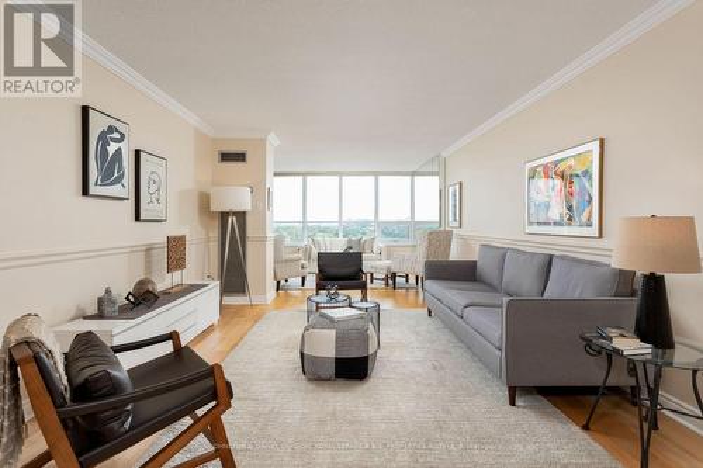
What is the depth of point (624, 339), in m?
2.00
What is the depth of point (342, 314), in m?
3.21
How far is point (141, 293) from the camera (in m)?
3.27
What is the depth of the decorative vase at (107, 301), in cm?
286.7
